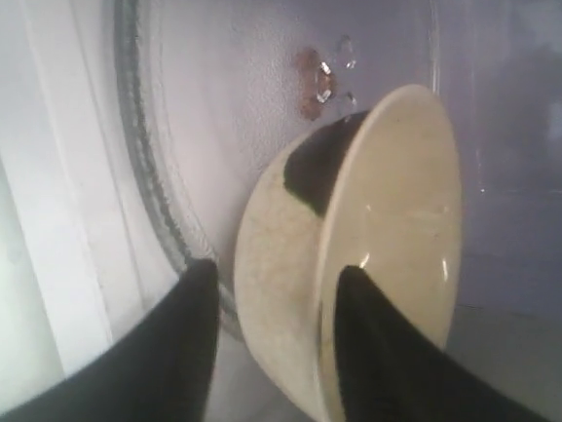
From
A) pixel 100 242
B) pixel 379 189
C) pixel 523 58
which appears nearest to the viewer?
pixel 100 242

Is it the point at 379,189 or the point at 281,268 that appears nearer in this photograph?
the point at 281,268

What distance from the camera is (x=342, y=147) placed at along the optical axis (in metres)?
0.14

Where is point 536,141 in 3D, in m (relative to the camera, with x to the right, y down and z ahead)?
(0.197, -0.053, 0.369)

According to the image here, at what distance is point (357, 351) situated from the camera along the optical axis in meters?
0.11

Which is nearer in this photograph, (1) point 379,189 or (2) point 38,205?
(2) point 38,205

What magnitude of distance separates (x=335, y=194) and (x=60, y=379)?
113 millimetres

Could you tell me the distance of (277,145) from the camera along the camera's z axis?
0.703 feet

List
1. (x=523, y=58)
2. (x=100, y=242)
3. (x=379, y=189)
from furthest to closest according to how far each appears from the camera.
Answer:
(x=523, y=58)
(x=379, y=189)
(x=100, y=242)

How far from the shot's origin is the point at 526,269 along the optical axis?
35.3 centimetres

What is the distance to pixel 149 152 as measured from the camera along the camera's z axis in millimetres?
153

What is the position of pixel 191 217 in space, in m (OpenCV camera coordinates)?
(-0.032, 0.002, 0.170)

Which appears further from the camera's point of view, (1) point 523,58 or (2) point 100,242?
(1) point 523,58

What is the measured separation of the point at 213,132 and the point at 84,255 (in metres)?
0.07

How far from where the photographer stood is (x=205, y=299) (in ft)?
0.34

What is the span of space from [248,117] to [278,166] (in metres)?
0.04

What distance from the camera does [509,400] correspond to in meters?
0.07

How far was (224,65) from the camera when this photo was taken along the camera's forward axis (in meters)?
0.18

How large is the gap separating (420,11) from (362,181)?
0.675ft

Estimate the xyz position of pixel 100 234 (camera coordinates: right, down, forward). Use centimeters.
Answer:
(-5.1, 0.7, 13.9)

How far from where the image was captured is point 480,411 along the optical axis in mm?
69

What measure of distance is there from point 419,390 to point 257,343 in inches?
3.32

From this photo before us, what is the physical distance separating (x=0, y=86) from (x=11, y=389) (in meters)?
0.09
